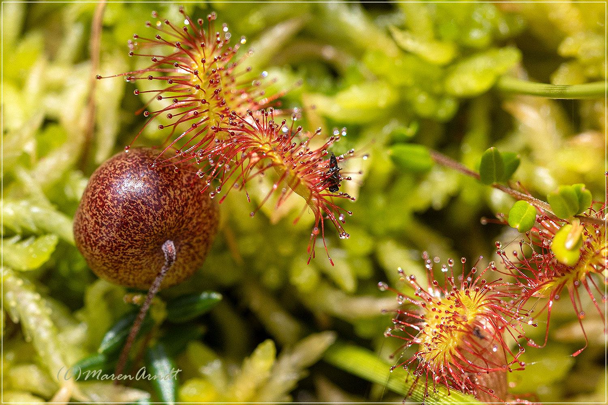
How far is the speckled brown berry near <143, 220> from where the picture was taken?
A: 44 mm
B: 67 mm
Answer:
A
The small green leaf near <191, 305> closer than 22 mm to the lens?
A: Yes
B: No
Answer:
B
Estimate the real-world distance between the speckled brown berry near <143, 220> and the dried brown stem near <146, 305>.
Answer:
7 mm
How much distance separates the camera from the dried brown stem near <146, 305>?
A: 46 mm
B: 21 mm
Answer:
A
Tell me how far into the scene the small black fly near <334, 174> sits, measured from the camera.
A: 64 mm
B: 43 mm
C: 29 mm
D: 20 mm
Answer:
B
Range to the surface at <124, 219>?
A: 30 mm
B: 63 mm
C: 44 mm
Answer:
C
